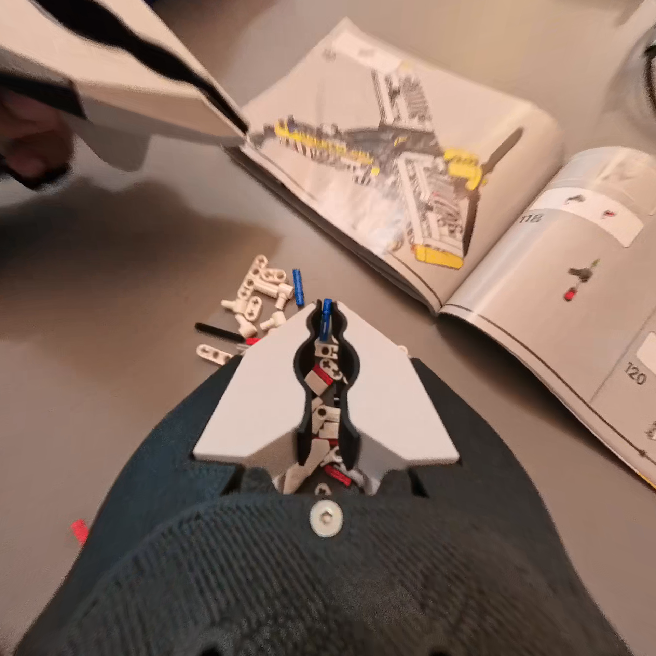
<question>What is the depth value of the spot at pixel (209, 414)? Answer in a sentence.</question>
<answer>The spot at pixel (209, 414) lies at roughly 7 cm from the camera.</answer>
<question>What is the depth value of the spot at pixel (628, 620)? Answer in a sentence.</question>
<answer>The spot at pixel (628, 620) lies at roughly 13 cm from the camera.</answer>
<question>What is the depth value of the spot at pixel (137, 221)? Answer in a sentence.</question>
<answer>The spot at pixel (137, 221) lies at roughly 19 cm from the camera.</answer>
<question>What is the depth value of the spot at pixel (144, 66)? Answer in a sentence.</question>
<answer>The spot at pixel (144, 66) lies at roughly 12 cm from the camera.</answer>
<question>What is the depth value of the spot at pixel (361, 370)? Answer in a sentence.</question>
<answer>The spot at pixel (361, 370) lies at roughly 9 cm from the camera.</answer>
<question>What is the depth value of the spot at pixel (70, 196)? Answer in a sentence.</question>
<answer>The spot at pixel (70, 196) lies at roughly 20 cm from the camera.</answer>
